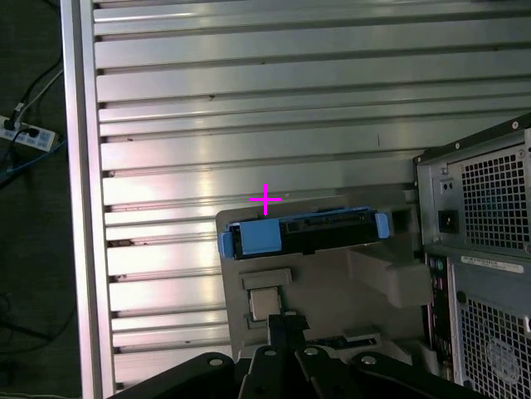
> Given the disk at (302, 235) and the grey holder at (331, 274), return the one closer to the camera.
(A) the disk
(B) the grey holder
A
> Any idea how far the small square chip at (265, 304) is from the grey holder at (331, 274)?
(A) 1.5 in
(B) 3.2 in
B
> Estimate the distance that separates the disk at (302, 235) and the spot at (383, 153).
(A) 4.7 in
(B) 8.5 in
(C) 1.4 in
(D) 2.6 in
B
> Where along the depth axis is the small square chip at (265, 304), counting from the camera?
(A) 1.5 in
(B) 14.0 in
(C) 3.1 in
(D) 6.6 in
B
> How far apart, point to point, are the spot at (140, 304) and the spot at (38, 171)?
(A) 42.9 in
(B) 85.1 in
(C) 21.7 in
A
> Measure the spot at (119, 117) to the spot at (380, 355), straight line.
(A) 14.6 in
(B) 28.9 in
A
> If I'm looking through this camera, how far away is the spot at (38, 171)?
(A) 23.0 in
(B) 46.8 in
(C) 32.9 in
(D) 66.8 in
B
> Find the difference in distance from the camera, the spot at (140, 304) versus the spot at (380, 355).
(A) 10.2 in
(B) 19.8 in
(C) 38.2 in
A
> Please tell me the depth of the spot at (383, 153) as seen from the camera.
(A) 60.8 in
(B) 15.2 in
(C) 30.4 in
B
